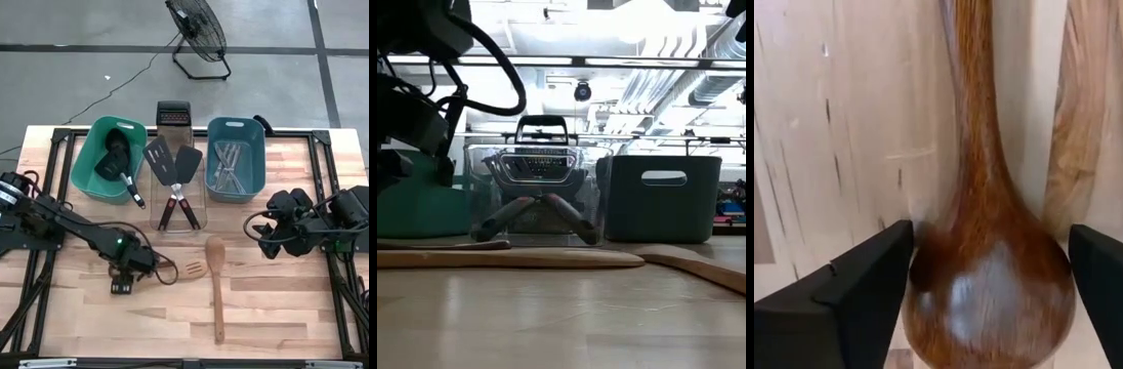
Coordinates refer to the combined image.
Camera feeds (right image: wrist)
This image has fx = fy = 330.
Distance from the claw tips to the dark brown wooden spoon at (x=983, y=277) is estimated at two centimetres.
